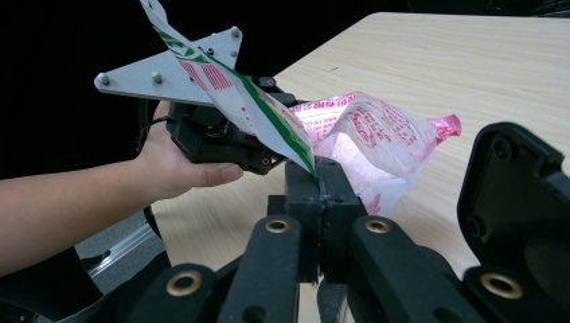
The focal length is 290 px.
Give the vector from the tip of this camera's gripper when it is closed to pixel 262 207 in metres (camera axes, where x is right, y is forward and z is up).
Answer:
(-0.034, 0.230, -0.048)

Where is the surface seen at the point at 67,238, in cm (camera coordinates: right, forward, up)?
(-21.9, 29.3, -7.9)

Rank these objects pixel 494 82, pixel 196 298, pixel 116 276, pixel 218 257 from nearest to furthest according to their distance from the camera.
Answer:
pixel 196 298 → pixel 218 257 → pixel 494 82 → pixel 116 276

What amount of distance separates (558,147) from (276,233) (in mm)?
322

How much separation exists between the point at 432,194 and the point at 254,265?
0.26 m

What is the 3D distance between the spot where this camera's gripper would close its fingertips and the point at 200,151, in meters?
0.13

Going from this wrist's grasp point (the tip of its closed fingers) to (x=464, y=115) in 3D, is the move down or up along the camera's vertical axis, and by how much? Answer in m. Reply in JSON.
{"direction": "up", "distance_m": 0.060}

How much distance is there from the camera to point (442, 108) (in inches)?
14.00

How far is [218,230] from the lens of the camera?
1.119 feet

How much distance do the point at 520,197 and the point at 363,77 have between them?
395mm

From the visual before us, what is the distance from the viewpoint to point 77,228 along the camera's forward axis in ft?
0.95

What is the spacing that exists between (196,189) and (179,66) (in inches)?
10.57

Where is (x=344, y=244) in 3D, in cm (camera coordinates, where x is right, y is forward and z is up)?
(1.6, 7.9, -2.2)

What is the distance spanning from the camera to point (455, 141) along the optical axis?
1.024 ft

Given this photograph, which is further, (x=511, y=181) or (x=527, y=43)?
(x=527, y=43)

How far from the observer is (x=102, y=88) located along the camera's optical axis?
15.4cm

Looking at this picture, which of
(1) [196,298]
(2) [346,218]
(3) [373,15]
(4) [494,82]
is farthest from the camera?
(3) [373,15]

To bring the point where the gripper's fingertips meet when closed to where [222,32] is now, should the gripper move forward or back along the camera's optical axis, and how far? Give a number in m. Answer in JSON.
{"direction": "forward", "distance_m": 0.076}

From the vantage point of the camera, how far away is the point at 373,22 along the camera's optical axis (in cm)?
61.5

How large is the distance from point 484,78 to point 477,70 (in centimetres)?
2.2

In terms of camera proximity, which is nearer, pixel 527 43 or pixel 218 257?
pixel 218 257

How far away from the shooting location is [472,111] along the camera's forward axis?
0.34 m

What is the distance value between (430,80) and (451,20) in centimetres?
18.7

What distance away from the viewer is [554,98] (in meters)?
0.31

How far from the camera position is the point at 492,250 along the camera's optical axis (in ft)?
0.44

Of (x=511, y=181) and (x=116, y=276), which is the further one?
(x=116, y=276)

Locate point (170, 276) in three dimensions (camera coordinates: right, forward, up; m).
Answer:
(-0.023, 0.057, -0.023)
